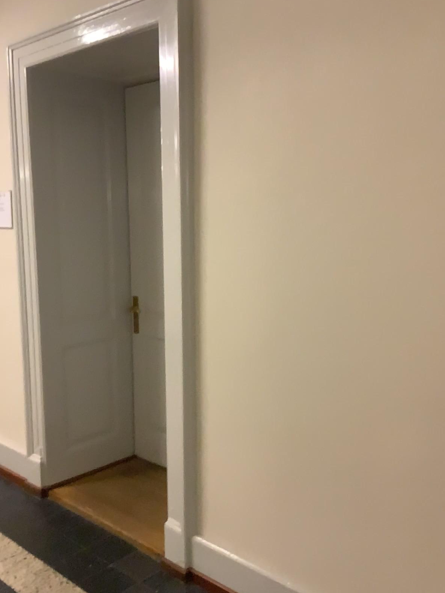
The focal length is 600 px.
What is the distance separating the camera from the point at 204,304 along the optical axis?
8.12ft

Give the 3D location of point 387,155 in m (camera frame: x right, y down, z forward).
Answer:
(0.52, -0.44, 1.89)

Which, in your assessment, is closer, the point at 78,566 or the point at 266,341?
the point at 266,341

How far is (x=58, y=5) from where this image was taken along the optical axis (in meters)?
2.96

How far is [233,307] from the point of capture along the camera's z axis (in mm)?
2383

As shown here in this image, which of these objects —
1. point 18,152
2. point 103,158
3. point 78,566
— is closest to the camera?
point 78,566

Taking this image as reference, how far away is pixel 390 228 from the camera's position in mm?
1910

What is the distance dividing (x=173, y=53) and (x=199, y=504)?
1879 millimetres

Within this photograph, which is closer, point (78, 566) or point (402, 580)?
point (402, 580)

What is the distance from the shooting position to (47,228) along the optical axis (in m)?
3.30

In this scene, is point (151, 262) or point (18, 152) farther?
point (151, 262)

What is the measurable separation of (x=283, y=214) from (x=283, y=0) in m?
0.74

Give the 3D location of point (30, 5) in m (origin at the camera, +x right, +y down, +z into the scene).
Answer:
(-1.01, -1.52, 3.13)

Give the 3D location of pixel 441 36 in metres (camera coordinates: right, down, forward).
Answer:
(0.63, -0.75, 1.74)

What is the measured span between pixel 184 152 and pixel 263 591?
69.1 inches

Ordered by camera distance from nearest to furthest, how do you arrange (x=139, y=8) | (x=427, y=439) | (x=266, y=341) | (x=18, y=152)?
(x=427, y=439) < (x=266, y=341) < (x=139, y=8) < (x=18, y=152)

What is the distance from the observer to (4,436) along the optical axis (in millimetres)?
3774

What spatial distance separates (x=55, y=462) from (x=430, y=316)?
8.01 ft

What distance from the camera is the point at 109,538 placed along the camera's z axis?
2.94 meters

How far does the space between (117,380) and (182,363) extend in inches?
52.1

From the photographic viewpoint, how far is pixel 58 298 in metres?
3.40

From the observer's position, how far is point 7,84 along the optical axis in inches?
130

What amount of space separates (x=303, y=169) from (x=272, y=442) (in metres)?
1.03
